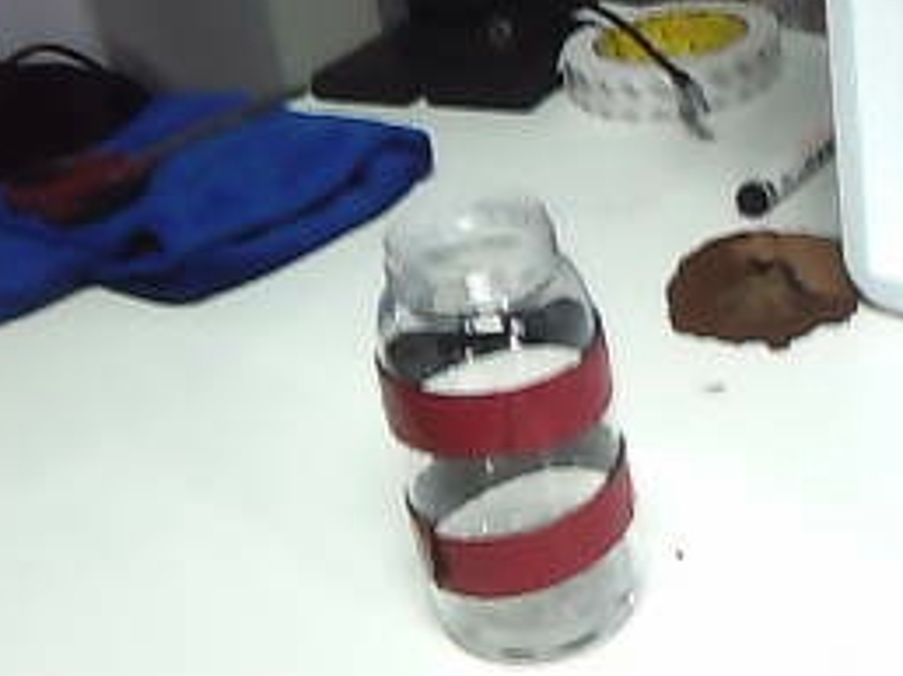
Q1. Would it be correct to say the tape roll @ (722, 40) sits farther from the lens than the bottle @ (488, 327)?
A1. yes

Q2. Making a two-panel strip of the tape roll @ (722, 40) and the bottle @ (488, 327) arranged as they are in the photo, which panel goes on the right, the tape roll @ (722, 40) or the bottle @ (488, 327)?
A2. the tape roll

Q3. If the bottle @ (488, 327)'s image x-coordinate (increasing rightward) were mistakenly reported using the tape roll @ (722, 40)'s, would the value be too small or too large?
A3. too large

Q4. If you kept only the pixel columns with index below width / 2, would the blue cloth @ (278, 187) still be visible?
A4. yes

